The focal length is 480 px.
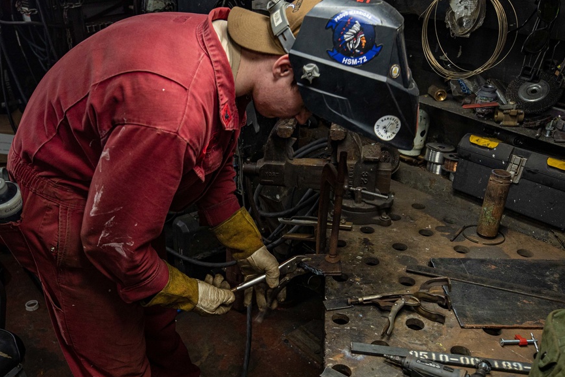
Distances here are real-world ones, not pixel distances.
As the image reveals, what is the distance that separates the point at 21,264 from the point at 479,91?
8.56 feet

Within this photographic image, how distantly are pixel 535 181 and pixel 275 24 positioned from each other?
183 centimetres

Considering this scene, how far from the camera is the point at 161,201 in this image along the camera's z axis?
1.27 m

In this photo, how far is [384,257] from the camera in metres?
2.16

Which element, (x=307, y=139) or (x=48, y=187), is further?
(x=307, y=139)

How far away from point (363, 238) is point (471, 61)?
1.54 meters

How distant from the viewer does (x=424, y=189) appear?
10.3 feet

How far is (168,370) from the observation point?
2137mm

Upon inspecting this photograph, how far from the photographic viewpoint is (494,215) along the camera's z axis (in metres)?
2.27

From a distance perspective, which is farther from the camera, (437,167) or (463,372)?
(437,167)

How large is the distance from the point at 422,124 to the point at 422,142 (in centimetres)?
12

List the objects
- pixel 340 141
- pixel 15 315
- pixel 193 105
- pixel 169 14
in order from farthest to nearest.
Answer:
pixel 15 315 → pixel 340 141 → pixel 169 14 → pixel 193 105

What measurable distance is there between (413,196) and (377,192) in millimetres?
442

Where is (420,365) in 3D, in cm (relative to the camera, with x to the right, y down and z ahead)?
(42, 54, 149)

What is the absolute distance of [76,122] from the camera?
1346 millimetres

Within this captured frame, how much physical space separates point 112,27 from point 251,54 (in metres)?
0.44

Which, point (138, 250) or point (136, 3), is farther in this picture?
point (136, 3)

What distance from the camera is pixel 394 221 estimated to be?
2491mm

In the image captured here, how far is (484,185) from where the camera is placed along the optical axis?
2.77 meters

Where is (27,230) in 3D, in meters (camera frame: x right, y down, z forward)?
(-0.79, 0.13, 1.48)

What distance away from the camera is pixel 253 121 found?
3300mm

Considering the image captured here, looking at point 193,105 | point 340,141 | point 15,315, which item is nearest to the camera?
point 193,105

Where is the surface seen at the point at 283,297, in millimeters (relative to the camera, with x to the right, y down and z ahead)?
(6, 517, 2279)
